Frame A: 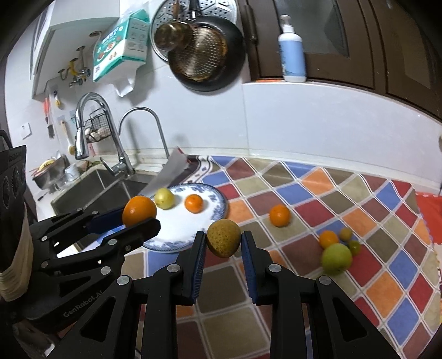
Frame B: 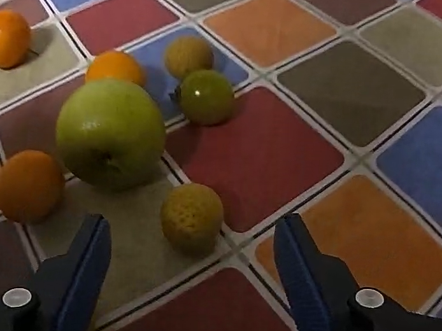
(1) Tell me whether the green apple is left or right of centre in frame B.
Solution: left
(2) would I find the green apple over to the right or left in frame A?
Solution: right
